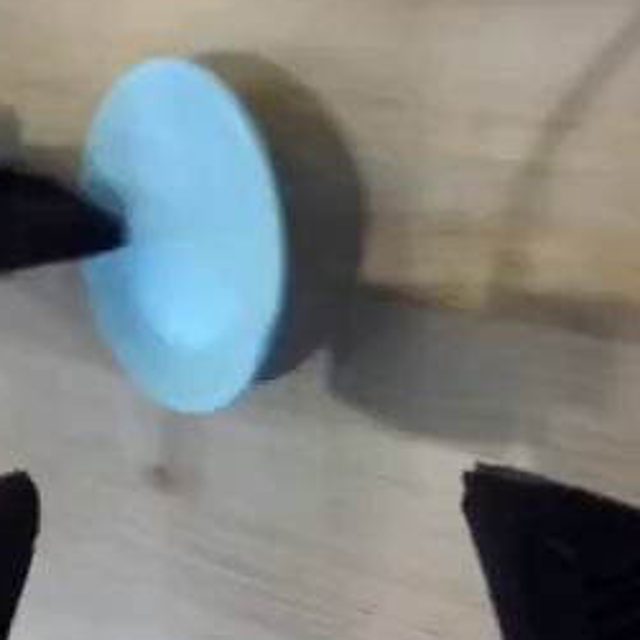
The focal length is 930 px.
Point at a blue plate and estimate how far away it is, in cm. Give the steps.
Position in the image: (187, 289)
Endpoints: (180, 59), (189, 410)
Size in the image = sqrt((189 - 180)^2 + (410 - 59)^2) = 351 px
Physical size: about 11.1 cm
Distance from the camera = focal length * physical size / size in the image = 930 * 11.1 / 351 = 29.4 cm
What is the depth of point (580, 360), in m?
0.28
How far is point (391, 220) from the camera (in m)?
0.30
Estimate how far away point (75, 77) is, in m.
0.34
